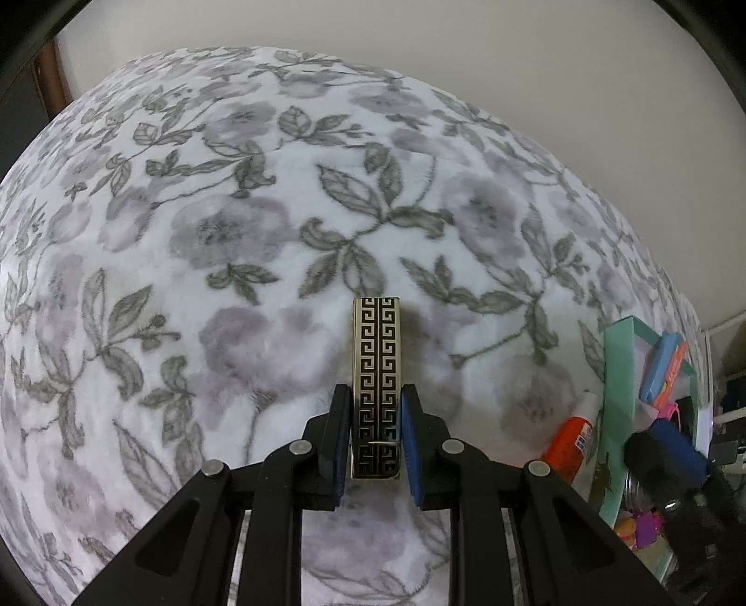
Does the gold patterned bar at 376,365 fit in 4.8 centimeters of space side to side?
(A) Yes
(B) No
=> A
Tell me how far into the scene the flowered blanket at 195,226 sits, measured from the camera.
(A) 23.7 centimeters
(B) 13.6 centimeters
=> B
